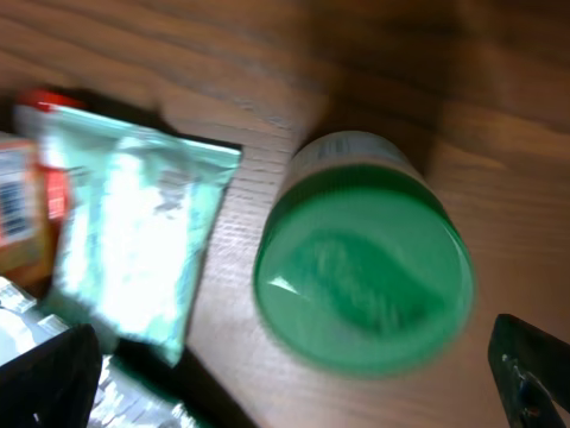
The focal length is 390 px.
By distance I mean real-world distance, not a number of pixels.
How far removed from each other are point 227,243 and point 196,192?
39 millimetres

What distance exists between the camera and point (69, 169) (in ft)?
0.589

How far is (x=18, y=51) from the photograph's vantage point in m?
0.186

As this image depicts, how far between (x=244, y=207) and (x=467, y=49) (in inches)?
4.99

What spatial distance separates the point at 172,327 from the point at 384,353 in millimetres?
136

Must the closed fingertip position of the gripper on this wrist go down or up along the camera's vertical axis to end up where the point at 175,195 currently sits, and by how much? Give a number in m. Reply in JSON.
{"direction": "up", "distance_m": 0.043}

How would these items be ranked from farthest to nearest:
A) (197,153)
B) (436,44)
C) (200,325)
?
(200,325) > (197,153) > (436,44)

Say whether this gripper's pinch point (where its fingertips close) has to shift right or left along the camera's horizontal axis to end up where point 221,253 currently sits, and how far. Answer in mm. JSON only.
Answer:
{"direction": "left", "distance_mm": 36}

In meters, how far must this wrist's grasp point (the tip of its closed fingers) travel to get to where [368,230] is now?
0.041

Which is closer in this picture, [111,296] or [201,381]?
[111,296]

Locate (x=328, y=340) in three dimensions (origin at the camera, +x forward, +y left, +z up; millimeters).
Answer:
(123, -14, -40)

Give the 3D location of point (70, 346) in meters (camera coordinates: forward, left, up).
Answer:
(0.084, 0.047, -0.029)

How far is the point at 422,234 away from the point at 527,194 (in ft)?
0.359

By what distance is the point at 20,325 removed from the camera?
0.620 ft

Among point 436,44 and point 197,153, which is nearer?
point 436,44

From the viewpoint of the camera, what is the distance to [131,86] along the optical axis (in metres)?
0.186

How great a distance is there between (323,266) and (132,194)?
4.32 inches

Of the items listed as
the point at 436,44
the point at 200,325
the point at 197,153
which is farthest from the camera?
the point at 200,325

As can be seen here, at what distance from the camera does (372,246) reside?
0.111 meters

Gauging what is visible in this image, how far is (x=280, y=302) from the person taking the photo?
12.0 cm

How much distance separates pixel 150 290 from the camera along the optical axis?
204mm

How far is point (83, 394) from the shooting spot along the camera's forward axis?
0.089m

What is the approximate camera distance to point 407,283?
4.44 inches

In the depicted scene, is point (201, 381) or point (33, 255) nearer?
point (33, 255)

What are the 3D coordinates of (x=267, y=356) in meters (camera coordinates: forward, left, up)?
(0.240, 0.011, -0.088)

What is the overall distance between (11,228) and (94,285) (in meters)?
0.047

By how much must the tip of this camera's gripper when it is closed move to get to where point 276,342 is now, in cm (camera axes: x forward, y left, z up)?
(14.0, 0.6, -4.4)
